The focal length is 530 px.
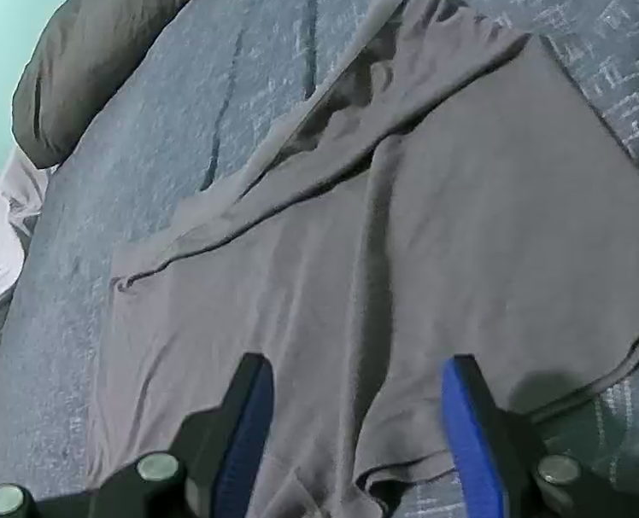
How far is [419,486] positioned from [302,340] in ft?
0.282

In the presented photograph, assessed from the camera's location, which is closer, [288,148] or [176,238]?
[288,148]

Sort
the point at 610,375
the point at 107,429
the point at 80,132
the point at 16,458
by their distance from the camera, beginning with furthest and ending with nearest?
the point at 80,132 > the point at 16,458 > the point at 107,429 > the point at 610,375

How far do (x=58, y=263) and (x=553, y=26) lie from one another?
811mm

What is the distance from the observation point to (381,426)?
6.79 inches

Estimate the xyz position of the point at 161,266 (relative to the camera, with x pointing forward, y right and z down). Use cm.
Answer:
(39.7, -12.4, 0.7)

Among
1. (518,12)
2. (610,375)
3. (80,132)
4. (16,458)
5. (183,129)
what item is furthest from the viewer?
(80,132)

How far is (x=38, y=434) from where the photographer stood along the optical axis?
53.6 centimetres

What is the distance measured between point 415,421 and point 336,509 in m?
0.045

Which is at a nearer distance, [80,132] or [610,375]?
[610,375]

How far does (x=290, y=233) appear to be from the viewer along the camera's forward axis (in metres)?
0.269

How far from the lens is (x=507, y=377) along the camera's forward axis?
0.481 feet

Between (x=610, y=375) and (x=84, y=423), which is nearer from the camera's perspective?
(x=610, y=375)

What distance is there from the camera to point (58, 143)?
1164 mm

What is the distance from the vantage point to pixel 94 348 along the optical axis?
0.466 metres

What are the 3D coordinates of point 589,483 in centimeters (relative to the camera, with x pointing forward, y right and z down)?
(7.1, 4.3, 3.7)

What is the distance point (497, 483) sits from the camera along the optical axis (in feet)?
0.247

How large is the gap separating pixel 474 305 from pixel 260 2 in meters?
0.469

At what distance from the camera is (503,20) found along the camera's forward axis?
8.04 inches

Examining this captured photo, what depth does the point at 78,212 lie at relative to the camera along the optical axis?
0.816 m

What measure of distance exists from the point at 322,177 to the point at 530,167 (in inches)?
4.40

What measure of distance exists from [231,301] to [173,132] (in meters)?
0.301

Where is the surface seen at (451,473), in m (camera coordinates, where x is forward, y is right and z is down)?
(0.150, 0.040, 0.067)
